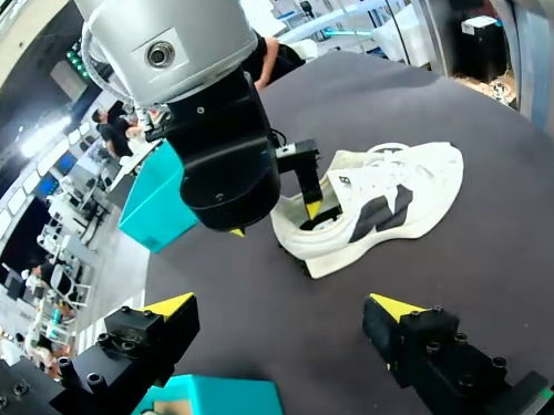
Any idea how far point column 399, row 355 is from point column 426, row 58?
[A] 234 cm
[B] 129 cm
[A]
Depth check: is point column 416, row 272 in front of point column 299, row 76 from the camera's point of view?
[A] Yes
[B] No
[A]
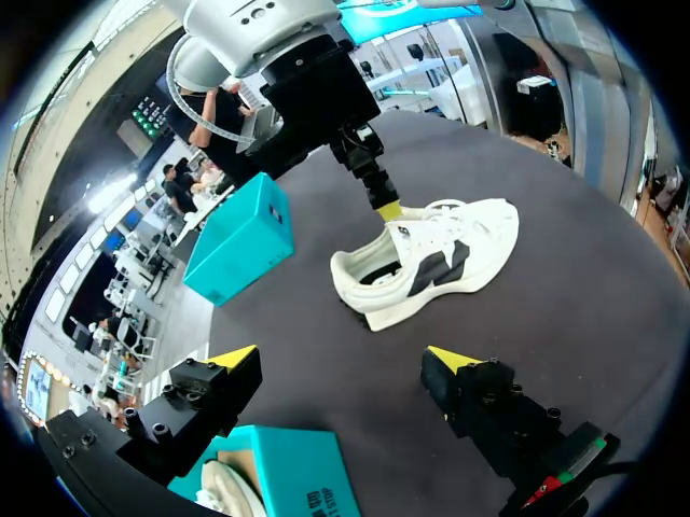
Any idea how far point column 360, row 351 is from point column 417, row 248?
[A] 11 cm
[B] 27 cm
[C] 17 cm
[C]
Depth check: is point column 417, row 248 in front of point column 438, row 366 from the camera's point of view?
[A] No
[B] Yes
[A]
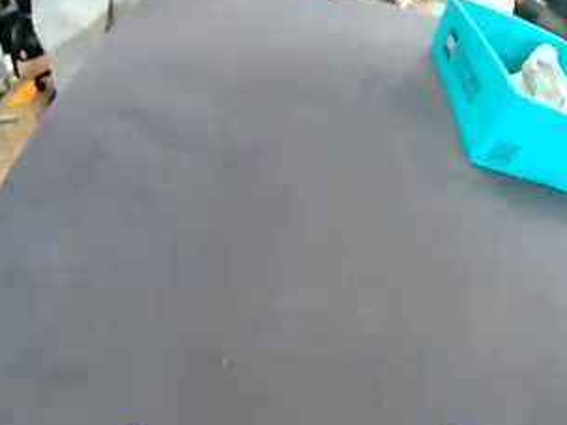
Any idea how far point column 558, row 279 is from point column 8, row 319?
[A] 130 cm
[B] 66 cm
[B]
Depth check: is point column 8, row 319 in front of point column 103, row 167 from the camera's point of view?
[A] No
[B] Yes
[B]
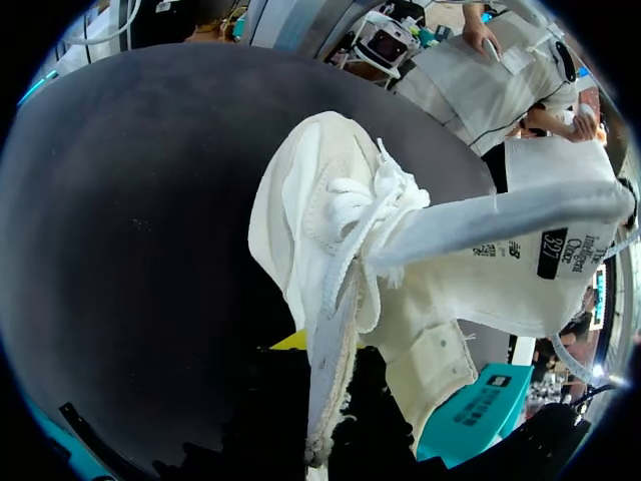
Any idea how far point column 278, row 254 is from point column 307, row 185?
[A] 2 cm
[B] 4 cm
[C] 1 cm
[B]
Depth check: is point column 229, row 226 in front of point column 304, row 143 from the camera's point of view?
[A] Yes
[B] No
[B]
